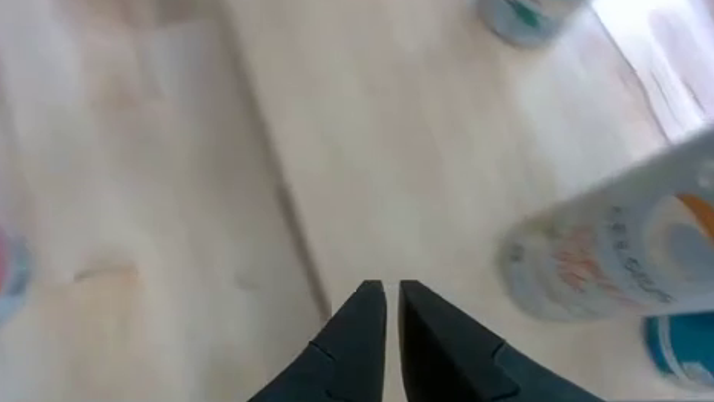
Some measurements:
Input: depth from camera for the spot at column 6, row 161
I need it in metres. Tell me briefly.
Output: Measured from the camera, the spot at column 6, row 161 is 0.285 metres away.
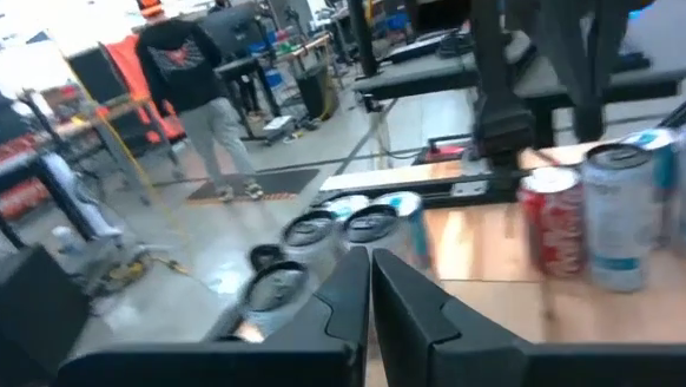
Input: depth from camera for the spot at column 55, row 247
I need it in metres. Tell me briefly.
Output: Measured from the camera, the spot at column 55, row 247 is 3.205 metres away.
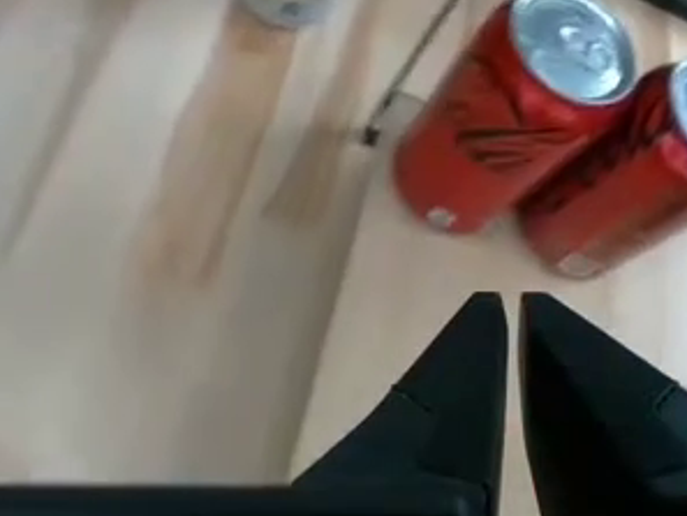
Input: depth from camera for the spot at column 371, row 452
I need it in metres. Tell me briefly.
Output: Measured from the camera, the spot at column 371, row 452 is 0.064 metres away.
